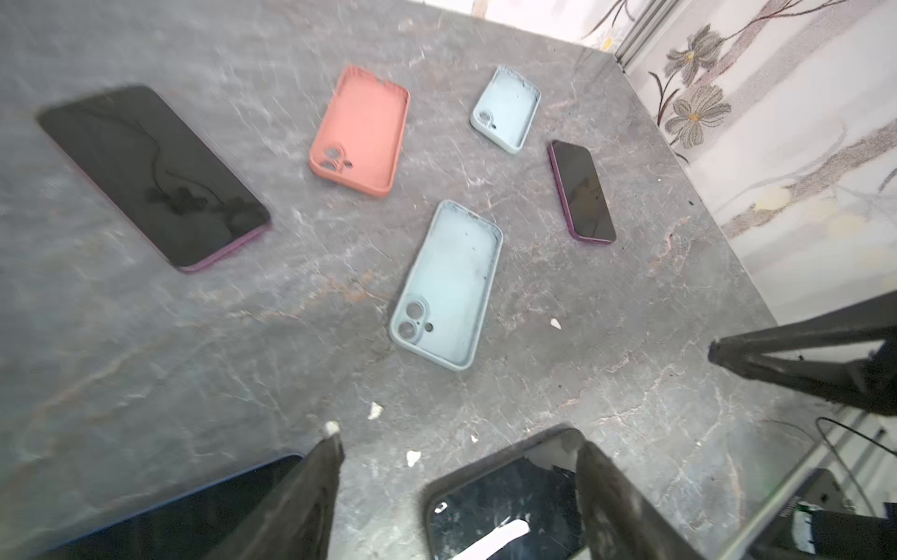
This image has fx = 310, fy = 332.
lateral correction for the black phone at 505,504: Right.
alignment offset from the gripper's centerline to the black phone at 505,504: Right: 3.6 cm and down: 15.8 cm.
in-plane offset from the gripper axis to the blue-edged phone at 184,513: Left: 14.5 cm and down: 9.3 cm.
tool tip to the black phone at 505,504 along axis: 7.5 cm.
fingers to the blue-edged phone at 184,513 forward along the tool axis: 3.7 cm.
